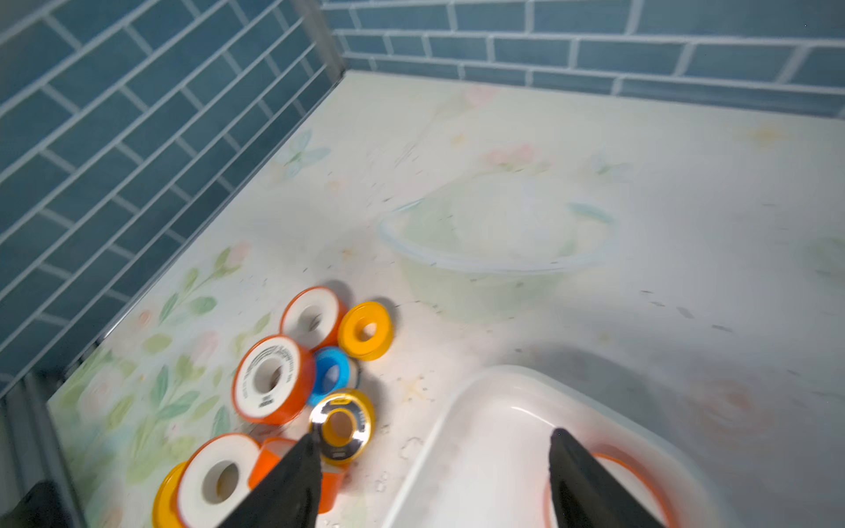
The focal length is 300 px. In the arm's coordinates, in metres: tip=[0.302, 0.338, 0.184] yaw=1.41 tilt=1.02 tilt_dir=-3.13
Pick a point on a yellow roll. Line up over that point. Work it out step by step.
Yellow roll: pixel (368, 314)
Going straight down, the gripper lands at: (486, 457)
Offset right in the image ≈ -0.113 m
Offset up in the image ≈ 0.123 m
Image right, in the arm's axes = (cos(yaw), sin(yaw)) = (cos(1.41), sin(1.41)) = (0.160, 0.987)
Image up, in the arm's axes = (-sin(yaw), cos(yaw)) = (-0.987, 0.160)
Move = offset right · image right + offset up · image up = -0.113 · (0.160, 0.987) + 0.123 · (-0.987, 0.160) = (-0.139, -0.092) m
New position = tip + move = (0.302, 0.338) + (-0.139, -0.092) = (0.163, 0.246) m
Distance to move = √((-0.139)² + (-0.092)²) = 0.167 m
Already lined up (within 0.02 m)? 0.167 ≥ 0.02, so no
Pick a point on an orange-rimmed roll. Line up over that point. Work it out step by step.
Orange-rimmed roll: pixel (288, 365)
Going straight down, the gripper lands at: (486, 457)
Offset right in the image ≈ -0.173 m
Offset up in the image ≈ 0.068 m
Image right, in the arm's axes = (cos(yaw), sin(yaw)) = (cos(1.41), sin(1.41)) = (0.160, 0.987)
Image up, in the arm's axes = (-sin(yaw), cos(yaw)) = (-0.987, 0.160)
Move = offset right · image right + offset up · image up = -0.173 · (0.160, 0.987) + 0.068 · (-0.987, 0.160) = (-0.095, -0.160) m
New position = tip + move = (0.302, 0.338) + (-0.095, -0.160) = (0.207, 0.178) m
Distance to move = √((-0.095)² + (-0.160)²) = 0.186 m
Already lined up (within 0.02 m)? 0.186 ≥ 0.02, so no
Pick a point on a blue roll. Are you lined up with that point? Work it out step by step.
Blue roll: pixel (336, 365)
Going straight down, the gripper lands at: (486, 457)
Offset right in the image ≈ -0.144 m
Offset up in the image ≈ 0.074 m
Image right, in the arm's axes = (cos(yaw), sin(yaw)) = (cos(1.41), sin(1.41)) = (0.160, 0.987)
Image up, in the arm's axes = (-sin(yaw), cos(yaw)) = (-0.987, 0.160)
Move = offset right · image right + offset up · image up = -0.144 · (0.160, 0.987) + 0.074 · (-0.987, 0.160) = (-0.096, -0.130) m
New position = tip + move = (0.302, 0.338) + (-0.096, -0.130) = (0.206, 0.208) m
Distance to move = √((-0.096)² + (-0.130)²) = 0.162 m
Lined up (within 0.02 m)? 0.162 ≥ 0.02, so no
